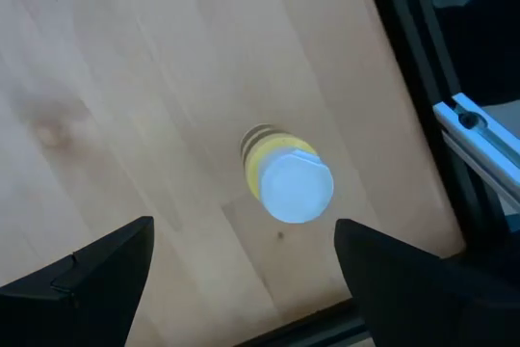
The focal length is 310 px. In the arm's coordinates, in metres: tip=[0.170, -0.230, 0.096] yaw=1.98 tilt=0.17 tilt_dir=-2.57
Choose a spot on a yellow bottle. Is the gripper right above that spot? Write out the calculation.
Yellow bottle: pixel (288, 180)
Where the gripper would land: (234, 176)
Gap right in the picture ≈ 0.017 m
Gap up in the picture ≈ 0.017 m
Picture right, in the arm's axes = (cos(yaw), sin(yaw)) = (cos(1.98), sin(1.98)) = (-0.398, 0.917)
Picture up, in the arm's axes = (-sin(yaw), cos(yaw)) = (-0.917, -0.398)
Move = gap right × picture right + gap up × picture up = 0.017 × (-0.398, 0.917) + 0.017 × (-0.917, -0.398) = (-0.022, 0.009) m
New position = tip + move = (0.170, -0.230) + (-0.022, 0.009) = (0.148, -0.221) m
Distance to move = √((-0.022)² + 0.009²) = 0.024 m
Lined up (within 0.02 m)? 0.024 ≥ 0.02, so no
